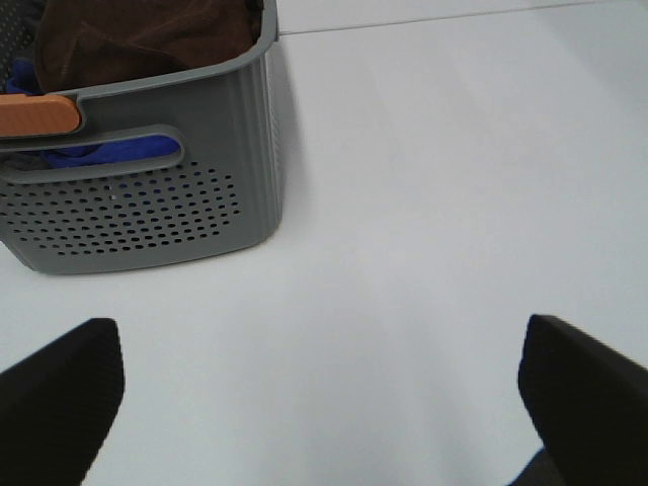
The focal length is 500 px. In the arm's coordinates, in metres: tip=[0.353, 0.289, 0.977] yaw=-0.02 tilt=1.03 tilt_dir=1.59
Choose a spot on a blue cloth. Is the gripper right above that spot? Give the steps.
Blue cloth: pixel (111, 155)
Going straight down, the gripper lands: below the image
Gap right in the image ~ -0.146 m
Gap up in the image ~ 0.193 m
Image right, in the arm's axes = (cos(yaw), sin(yaw)) = (cos(-0.02), sin(-0.02)) = (1.000, -0.020)
Image up, in the arm's axes = (-sin(yaw), cos(yaw)) = (0.020, 1.000)
Move = gap right * image right + gap up * image up = -0.146 * (1.000, -0.020) + 0.193 * (0.020, 1.000) = (-0.142, 0.196) m
Goal = tip + move = (0.353, 0.289) + (-0.142, 0.196) = (0.211, 0.485) m
Length of the move = sqrt((-0.142)**2 + 0.196**2) = 0.242 m
Lined up (within 0.02 m)? 0.242 >= 0.02, so no
